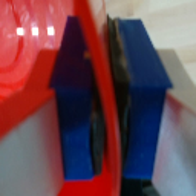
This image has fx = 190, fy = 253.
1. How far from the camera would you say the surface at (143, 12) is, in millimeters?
~397 millimeters
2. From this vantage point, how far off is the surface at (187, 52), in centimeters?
~43.6 centimeters
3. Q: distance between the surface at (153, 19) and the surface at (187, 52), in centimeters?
~10.4 centimeters
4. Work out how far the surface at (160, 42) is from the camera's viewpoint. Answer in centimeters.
~42.7 centimeters
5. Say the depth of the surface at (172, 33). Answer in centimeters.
~41.5 centimeters
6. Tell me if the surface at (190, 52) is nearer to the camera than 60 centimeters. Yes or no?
yes
